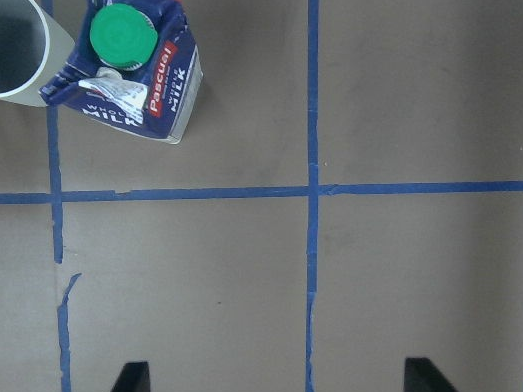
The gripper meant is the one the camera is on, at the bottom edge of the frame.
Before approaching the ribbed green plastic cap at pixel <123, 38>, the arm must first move 7 centimetres to the left and 13 centimetres up.
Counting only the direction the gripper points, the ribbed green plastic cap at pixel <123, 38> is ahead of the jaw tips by 10 centimetres.
